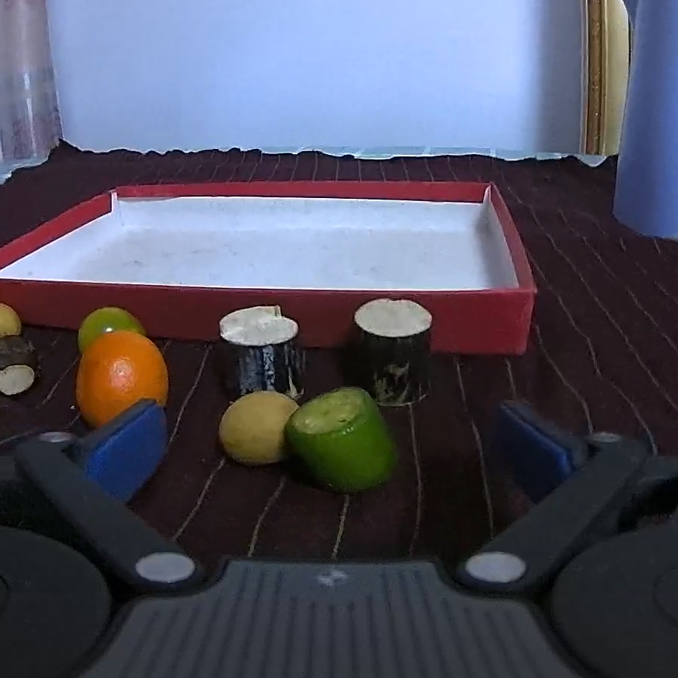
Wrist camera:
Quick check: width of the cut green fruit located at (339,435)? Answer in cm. Roughly 2.8 centimetres.
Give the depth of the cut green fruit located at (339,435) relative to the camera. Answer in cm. About 16.7 centimetres.
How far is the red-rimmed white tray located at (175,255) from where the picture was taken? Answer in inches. Depth: 15.6 inches.
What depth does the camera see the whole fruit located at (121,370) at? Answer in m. Approximately 0.198 metres.
